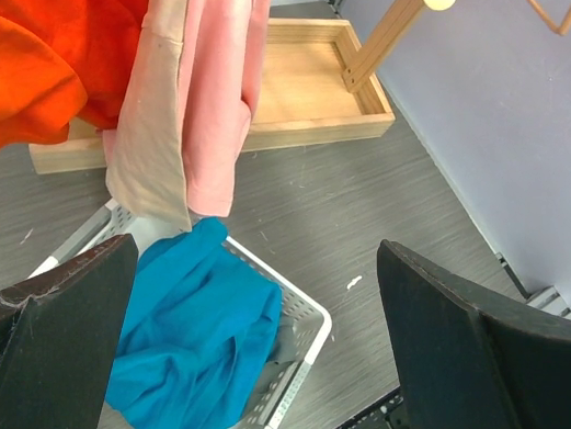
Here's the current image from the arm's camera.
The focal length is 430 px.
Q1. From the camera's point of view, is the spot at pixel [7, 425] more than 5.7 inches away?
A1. No.

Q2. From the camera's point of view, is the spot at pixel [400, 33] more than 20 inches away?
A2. Yes.

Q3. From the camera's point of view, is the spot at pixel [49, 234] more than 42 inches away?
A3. No.

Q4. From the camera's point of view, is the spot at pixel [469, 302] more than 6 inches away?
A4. No.

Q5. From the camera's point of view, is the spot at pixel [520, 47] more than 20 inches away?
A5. Yes.

